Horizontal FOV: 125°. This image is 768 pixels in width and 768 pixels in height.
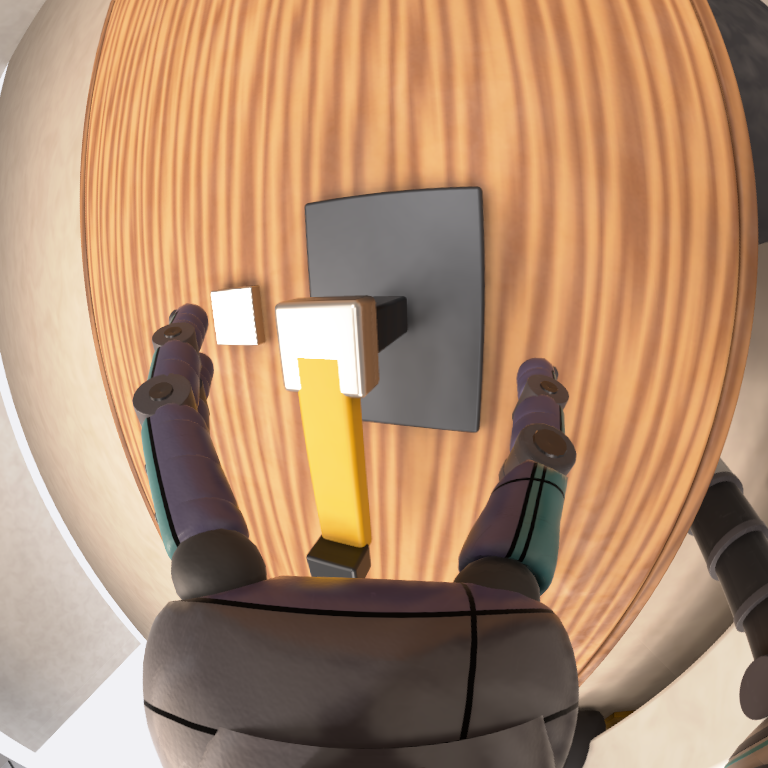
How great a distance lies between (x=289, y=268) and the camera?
31.2 cm

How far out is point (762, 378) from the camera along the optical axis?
0.76 meters

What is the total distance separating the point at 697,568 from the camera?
1.05 metres

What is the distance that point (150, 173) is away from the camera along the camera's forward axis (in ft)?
1.08

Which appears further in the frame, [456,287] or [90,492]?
[90,492]

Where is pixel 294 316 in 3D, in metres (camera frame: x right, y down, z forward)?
(-0.045, -0.034, 0.172)

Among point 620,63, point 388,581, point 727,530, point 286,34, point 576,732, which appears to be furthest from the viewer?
point 576,732

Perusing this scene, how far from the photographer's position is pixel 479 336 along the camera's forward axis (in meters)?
0.26

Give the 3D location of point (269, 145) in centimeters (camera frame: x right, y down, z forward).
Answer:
(-11.1, -23.0, 27.5)

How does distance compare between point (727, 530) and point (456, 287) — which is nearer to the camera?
point (456, 287)

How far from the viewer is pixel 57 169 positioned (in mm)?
1610

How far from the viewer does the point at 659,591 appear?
1.16 meters

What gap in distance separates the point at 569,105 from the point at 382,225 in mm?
186

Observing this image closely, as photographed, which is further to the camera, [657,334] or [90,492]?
[90,492]

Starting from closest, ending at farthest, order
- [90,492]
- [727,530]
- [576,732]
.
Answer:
[727,530]
[576,732]
[90,492]

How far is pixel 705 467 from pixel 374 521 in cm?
36.3

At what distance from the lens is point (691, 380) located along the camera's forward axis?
0.22m

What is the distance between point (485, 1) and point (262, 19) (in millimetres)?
238

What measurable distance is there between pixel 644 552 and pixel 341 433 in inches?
14.25

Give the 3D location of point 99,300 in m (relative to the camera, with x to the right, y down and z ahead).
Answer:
(-0.473, -0.139, 0.443)

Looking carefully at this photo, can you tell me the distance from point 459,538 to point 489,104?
1.356ft

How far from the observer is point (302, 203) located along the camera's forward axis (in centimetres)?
28.6

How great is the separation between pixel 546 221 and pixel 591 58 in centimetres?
16.1
